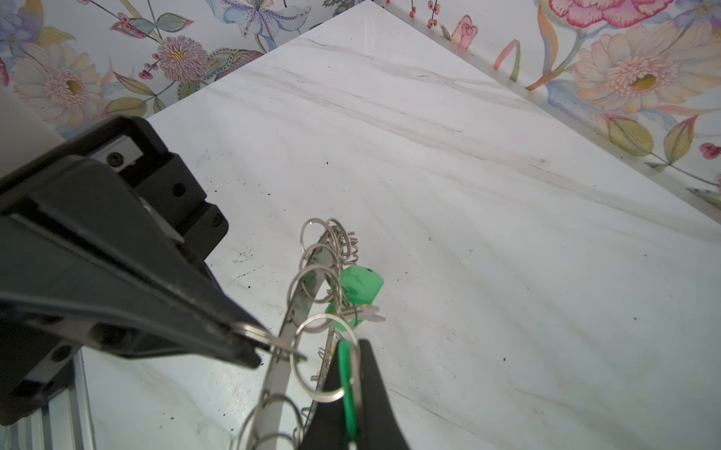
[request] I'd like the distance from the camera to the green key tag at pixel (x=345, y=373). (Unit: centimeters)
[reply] About 7.5 centimetres
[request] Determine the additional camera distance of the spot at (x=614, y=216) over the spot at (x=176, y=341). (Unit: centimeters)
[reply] About 24.8 centimetres
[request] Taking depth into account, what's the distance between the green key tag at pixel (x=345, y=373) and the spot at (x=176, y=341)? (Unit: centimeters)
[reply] About 4.8 centimetres
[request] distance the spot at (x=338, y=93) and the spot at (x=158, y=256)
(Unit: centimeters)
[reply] About 44.0 centimetres
